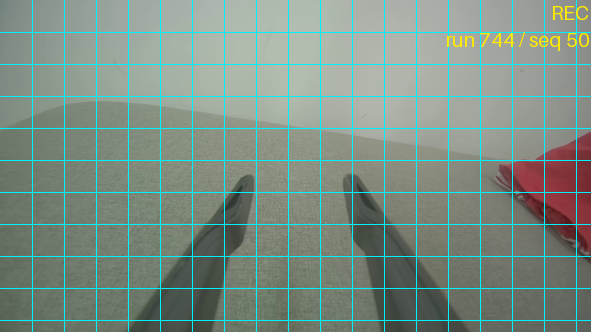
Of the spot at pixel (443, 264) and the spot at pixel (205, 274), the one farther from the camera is the spot at pixel (443, 264).
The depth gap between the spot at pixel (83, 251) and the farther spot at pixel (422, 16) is 31.2 cm.
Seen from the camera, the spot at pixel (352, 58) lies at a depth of 50.2 cm.
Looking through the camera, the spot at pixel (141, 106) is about 37.7 cm away.
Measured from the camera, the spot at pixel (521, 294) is 19.2 cm away.
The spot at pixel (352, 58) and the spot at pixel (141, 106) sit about 44.1 cm from each other.
